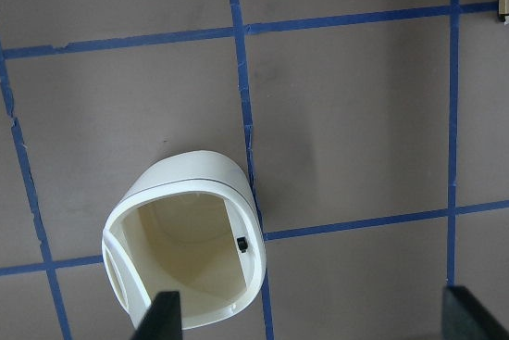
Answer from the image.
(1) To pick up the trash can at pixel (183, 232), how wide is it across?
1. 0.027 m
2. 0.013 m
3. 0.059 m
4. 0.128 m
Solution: 4
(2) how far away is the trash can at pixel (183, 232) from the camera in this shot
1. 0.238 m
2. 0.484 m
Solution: 2
